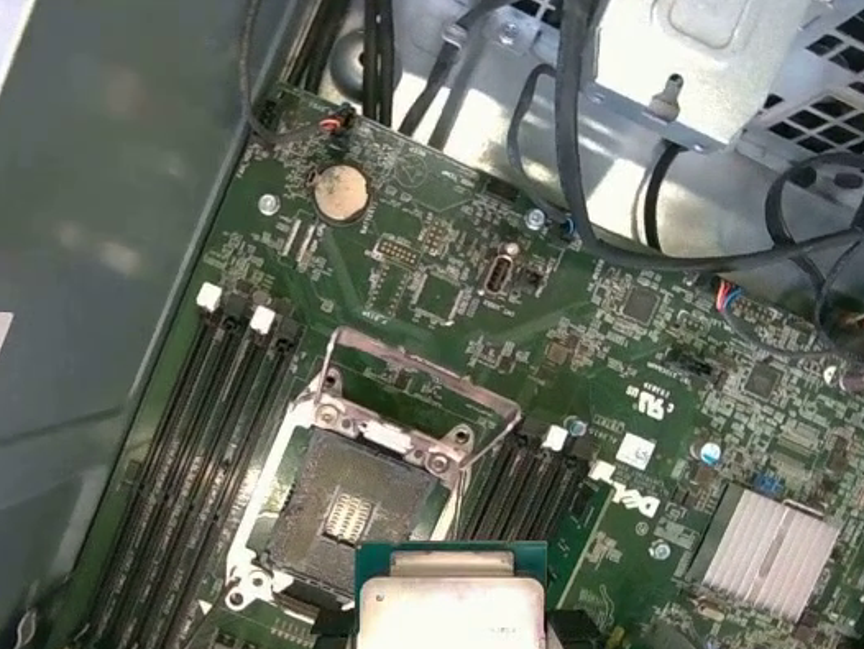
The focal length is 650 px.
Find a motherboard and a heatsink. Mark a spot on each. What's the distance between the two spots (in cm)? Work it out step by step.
Motherboard: pixel (399, 360), depth ≈ 25.3 cm
Heatsink: pixel (764, 554), depth ≈ 25.5 cm
Difference in the image plane ≈ 16.4 cm
Depth difference = 25.5 − 25.3 = 0.2 cm
Total distance = √(difference in the image plane² + depth difference²) = √(16.4² + 0.2²) = 16.4 cm
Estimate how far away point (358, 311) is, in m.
0.25
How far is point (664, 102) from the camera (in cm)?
17.0
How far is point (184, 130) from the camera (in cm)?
19.5
